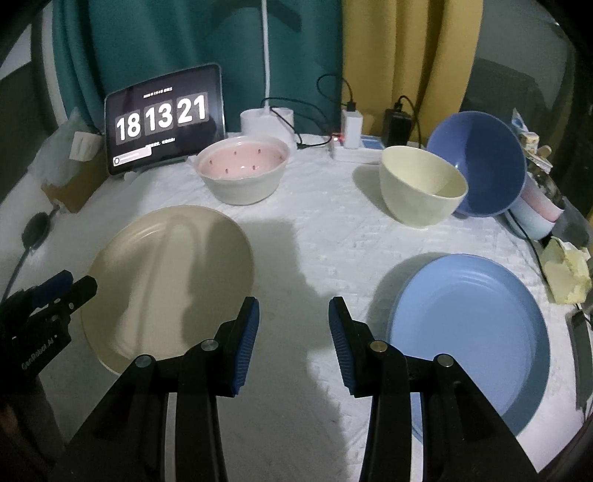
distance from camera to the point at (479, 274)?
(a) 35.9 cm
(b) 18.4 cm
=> b
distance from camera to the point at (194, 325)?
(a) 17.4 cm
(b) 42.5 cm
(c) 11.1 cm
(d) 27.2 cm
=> a
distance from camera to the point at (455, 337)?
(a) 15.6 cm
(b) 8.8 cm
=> a
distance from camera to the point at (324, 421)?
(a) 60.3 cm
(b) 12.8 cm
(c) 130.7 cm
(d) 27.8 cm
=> b
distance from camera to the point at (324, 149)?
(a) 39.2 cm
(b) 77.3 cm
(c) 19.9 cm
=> a
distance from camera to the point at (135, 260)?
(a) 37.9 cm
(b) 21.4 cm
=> b
